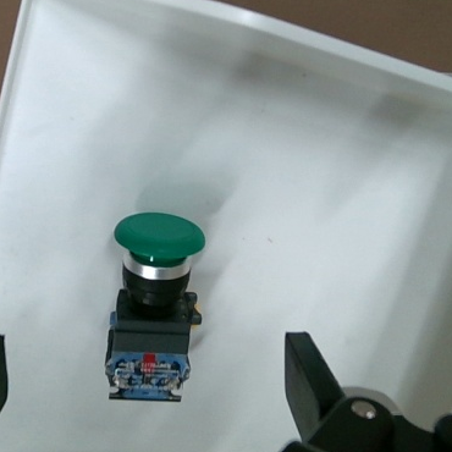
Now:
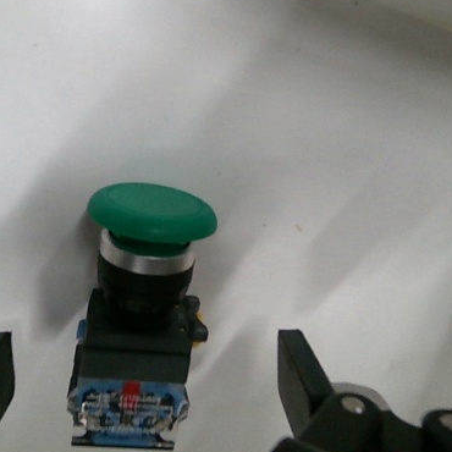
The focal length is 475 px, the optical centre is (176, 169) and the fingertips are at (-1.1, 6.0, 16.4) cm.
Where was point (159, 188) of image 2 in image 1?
[164, 217]
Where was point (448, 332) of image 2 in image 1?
[391, 314]
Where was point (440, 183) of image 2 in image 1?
[375, 204]
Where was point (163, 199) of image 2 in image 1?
[166, 226]
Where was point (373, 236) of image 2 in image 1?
[326, 245]
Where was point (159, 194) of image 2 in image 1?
[164, 222]
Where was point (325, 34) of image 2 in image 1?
[283, 99]
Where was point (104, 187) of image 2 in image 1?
[125, 217]
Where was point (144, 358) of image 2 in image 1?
[157, 337]
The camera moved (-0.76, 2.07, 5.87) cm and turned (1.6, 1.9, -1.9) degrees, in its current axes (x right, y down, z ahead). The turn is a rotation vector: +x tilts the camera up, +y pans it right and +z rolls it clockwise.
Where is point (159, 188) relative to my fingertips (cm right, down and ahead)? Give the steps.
Same point in image 1: (164, 217)
Lens distortion: small
With the camera's turn undone = (164, 217) rotated by (-1.6, -1.9, 1.9) degrees = (146, 230)
Parallax in y = 230 - 188 = 42 px
Pixels from centre = 230 - 169 = 61 px
Depth = (focal length * move down - pixels from centre * move ahead) / parallax = (475 * 2.07 - 61 * 5.87) / 42 = (983.25 - 358.07) / 42 = 625.18 / 42 = 14.9 cm
Right of the camera = (x - centre x) * depth / focal length = (159 - 176) * 14.9 / 475 = -0.5 cm
Down from the camera = (y - centre y) * depth / focal length = (188 - 169) * 14.9 / 475 = 0.6 cm
Offset = (right, down, depth) - fingertips = (-0.5, 0.6, 14.9) - (-1.1, 6.0, 16.4) = (0.6, -5.4, -1.5) cm
Between the fingers? no
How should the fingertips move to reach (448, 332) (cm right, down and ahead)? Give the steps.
Same point in image 1: (391, 314)
Lens distortion: small
With the camera's turn undone = (391, 314) rotated by (-1.6, -1.9, 1.9) degrees = (369, 333)
Parallax in x = 369 - 448 = -79 px
Pixels from centre = 369 - 176 = 193 px
Depth = (focal length * move right - pixels from centre * move ahead) / parallax = (475 * (-0.76) - 193 * 5.87) / (-79) = (-361 - 1132.91) / (-79) = -1493.91 / (-79) = 18.9 cm
Right of the camera: about 11.0 cm
Down from the camera: about 6.6 cm
Offset = (right, down, depth) - fingertips = (11.0, 6.6, 18.9) - (-1.1, 6.0, 16.4) = (12.1, 0.6, 2.5) cm
Between the fingers? no
